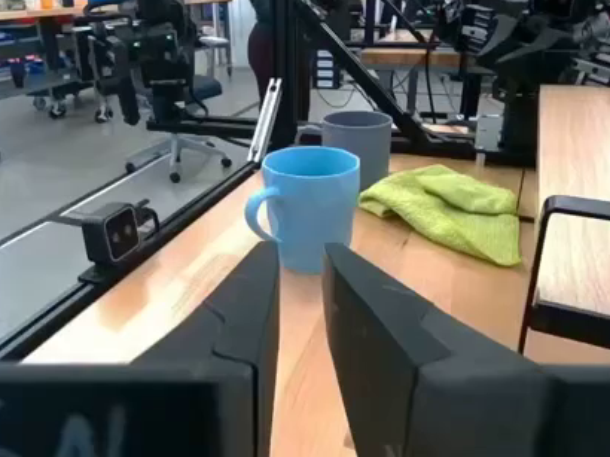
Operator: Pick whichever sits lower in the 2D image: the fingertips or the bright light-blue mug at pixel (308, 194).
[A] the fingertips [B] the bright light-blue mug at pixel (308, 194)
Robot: A
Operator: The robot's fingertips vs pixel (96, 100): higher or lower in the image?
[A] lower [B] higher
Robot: A
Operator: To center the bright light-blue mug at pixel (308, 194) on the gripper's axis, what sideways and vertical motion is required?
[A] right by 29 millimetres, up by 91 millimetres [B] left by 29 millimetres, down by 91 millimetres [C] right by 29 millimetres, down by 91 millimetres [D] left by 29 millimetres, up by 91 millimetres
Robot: C
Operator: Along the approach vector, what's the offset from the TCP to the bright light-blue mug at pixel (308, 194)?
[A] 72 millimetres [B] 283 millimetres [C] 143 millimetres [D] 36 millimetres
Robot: B
